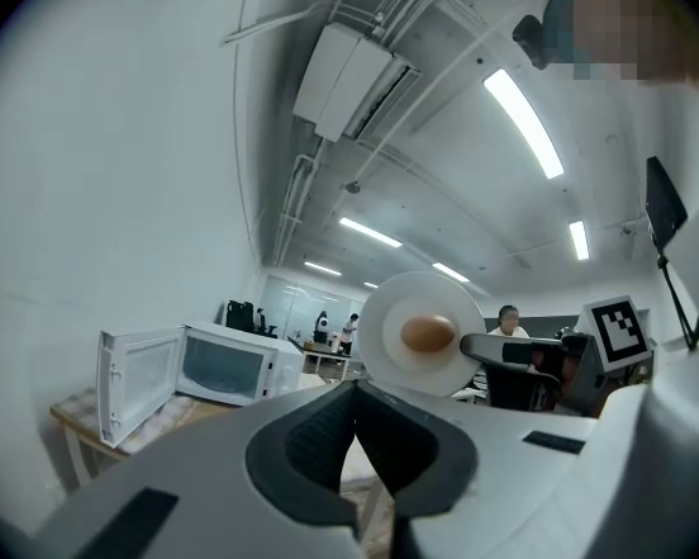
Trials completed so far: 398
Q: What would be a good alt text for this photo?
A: A wide-angle gripper view of a room with a brown egg on a white plate and an open microwave on a table.
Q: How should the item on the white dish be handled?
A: Keep the dish level and handle the egg gently so it doesn't roll off or crack.
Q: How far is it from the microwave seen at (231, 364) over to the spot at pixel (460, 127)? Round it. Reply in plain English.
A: Best guess: 9 ft.
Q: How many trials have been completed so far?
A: 398 trials
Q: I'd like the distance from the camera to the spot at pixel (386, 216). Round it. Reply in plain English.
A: 13 ft or so.
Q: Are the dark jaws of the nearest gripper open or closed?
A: The jaws look closed, with their tips together.
